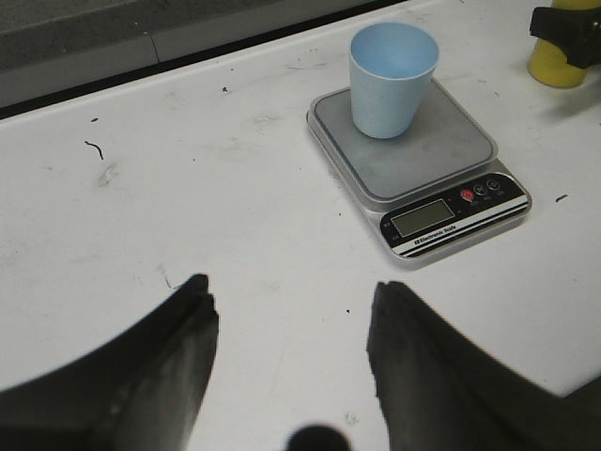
### Am I right that the cup @ (x=392, y=54) is wider than 30 millimetres?
[a] Yes
[b] No
a

### The cup @ (x=392, y=54): how long?
[a] 98 millimetres
[b] 46 millimetres
[c] 453 millimetres
[d] 211 millimetres
a

### Length of the straight line joining the scale @ (x=435, y=192) and the cup @ (x=392, y=54)?
[a] 132 millimetres
[b] 241 millimetres
a

### What's the camera depth reading for the scale @ (x=435, y=192)?
[a] 424 millimetres
[b] 1102 millimetres
[c] 683 millimetres
a

